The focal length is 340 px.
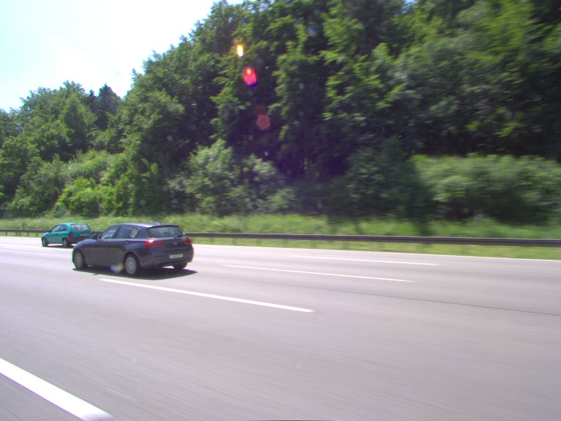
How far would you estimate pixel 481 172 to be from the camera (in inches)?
776

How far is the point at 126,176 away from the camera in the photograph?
40.2 meters

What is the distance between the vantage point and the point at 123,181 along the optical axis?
39.9 meters

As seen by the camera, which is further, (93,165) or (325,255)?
(93,165)

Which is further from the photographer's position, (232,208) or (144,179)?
(144,179)

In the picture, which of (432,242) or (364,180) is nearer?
(432,242)

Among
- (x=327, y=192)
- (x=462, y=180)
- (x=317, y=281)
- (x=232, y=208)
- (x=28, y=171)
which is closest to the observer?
(x=317, y=281)

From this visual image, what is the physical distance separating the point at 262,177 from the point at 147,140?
16618 millimetres

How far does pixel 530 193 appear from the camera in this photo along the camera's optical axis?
738 inches

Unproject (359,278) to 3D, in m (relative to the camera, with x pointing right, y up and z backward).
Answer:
(2.07, -1.70, -8.96)

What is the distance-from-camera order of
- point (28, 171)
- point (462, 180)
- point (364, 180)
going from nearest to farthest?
point (462, 180) < point (364, 180) < point (28, 171)

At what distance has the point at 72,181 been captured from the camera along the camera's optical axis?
52.0 metres

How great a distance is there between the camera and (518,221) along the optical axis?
19369 mm

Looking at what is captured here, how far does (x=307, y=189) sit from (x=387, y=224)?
7.97 metres

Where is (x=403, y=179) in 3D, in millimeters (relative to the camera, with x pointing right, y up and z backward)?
(8154, 1983, -22671)

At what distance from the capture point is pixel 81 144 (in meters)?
67.9

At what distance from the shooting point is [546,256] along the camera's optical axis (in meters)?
14.6

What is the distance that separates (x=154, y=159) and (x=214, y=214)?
12.0m

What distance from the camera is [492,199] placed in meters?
19.0

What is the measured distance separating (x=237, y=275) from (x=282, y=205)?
1841cm

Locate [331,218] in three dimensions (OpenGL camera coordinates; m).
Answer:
(3.72, -0.52, -24.68)

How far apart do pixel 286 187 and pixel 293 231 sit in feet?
17.8

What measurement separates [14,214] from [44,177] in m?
7.77
